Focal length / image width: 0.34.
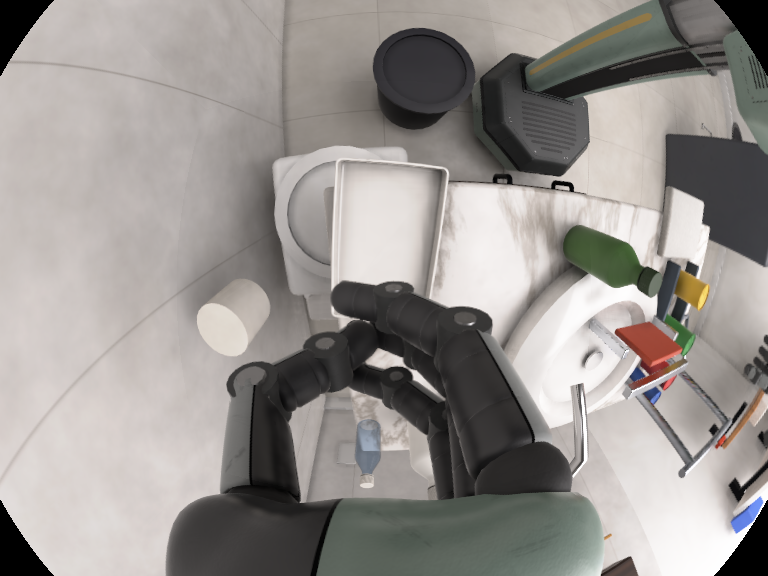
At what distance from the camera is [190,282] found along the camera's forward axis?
47.5cm

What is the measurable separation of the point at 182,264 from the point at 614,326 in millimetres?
918

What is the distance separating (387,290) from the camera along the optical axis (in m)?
0.101

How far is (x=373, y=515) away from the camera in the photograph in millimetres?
27

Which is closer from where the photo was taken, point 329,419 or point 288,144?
point 288,144

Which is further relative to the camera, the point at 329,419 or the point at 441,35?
the point at 329,419

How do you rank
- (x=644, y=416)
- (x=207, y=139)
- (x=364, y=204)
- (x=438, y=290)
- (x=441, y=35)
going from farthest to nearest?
(x=644, y=416)
(x=441, y=35)
(x=207, y=139)
(x=438, y=290)
(x=364, y=204)

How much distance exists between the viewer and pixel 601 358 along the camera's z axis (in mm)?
411

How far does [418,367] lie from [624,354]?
16.84 inches

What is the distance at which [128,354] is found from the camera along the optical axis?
0.282 m

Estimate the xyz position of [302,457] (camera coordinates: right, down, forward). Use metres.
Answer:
(-0.385, 0.801, 1.031)

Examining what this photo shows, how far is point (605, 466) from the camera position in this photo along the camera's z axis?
0.852 metres

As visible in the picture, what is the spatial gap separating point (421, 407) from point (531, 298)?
384 mm

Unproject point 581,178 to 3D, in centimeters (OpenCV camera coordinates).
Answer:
(105.2, -58.3, 104.6)

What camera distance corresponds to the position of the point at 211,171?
52.8 cm

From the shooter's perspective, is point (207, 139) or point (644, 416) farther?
point (644, 416)

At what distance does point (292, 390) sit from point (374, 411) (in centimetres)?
47.1

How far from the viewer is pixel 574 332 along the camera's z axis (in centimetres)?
36.0

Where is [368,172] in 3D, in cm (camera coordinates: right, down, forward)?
(-2.0, -15.1, 32.3)

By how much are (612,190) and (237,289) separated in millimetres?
1808

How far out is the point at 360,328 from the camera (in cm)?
11.8

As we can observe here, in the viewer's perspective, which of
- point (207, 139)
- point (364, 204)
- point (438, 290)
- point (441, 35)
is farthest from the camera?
point (441, 35)

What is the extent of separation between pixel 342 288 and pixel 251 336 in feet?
1.269
